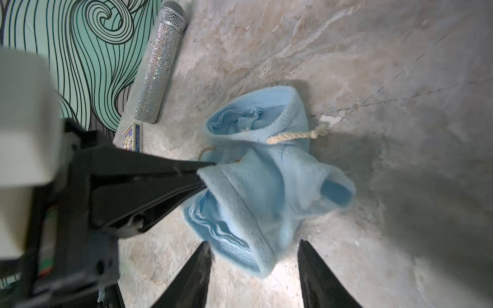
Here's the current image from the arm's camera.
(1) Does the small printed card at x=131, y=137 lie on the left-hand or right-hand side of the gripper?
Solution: Left, as far as I can tell.
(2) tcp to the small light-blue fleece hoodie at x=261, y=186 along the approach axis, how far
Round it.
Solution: 4 cm ahead.
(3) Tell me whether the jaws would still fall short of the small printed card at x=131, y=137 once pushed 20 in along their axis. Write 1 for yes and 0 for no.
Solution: 0
